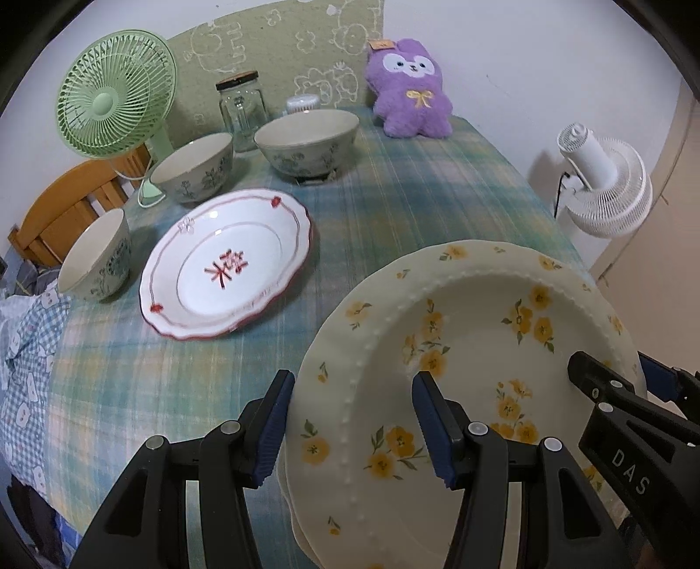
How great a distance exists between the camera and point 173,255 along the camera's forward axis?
23.1 cm

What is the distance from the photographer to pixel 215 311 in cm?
20.9

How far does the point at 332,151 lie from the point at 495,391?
26.1cm

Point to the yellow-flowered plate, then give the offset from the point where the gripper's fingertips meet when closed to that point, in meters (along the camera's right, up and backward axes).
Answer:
(460, 350), offset (0.056, 0.011, -0.001)

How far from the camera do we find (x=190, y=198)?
27.6 centimetres

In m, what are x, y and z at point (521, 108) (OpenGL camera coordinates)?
(0.401, 0.467, -0.413)

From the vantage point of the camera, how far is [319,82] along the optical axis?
389 mm

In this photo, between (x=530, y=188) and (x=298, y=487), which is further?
(x=530, y=188)

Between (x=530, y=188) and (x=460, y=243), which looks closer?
(x=460, y=243)

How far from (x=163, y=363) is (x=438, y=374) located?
21.9 centimetres

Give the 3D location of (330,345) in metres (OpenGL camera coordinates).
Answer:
(-0.009, -0.017, -0.115)

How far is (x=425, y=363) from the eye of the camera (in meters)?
0.129

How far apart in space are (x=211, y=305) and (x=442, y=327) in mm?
187

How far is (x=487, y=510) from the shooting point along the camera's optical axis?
0.042 m

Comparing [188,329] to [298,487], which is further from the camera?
[188,329]

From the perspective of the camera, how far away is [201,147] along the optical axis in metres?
0.297

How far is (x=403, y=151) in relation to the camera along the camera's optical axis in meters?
0.346

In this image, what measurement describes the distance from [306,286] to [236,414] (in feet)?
0.388
